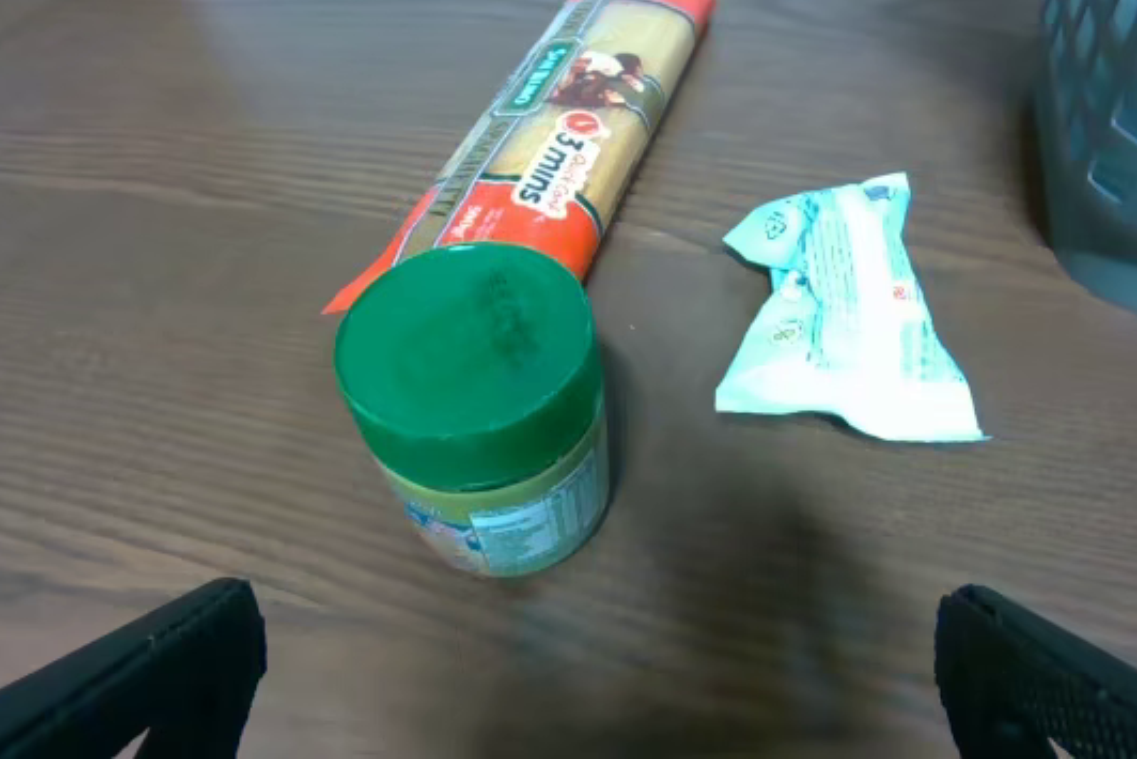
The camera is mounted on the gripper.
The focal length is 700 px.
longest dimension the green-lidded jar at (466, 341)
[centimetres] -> 9.5 cm
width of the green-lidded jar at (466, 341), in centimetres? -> 5.9 cm
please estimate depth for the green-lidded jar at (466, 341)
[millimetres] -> 171 mm
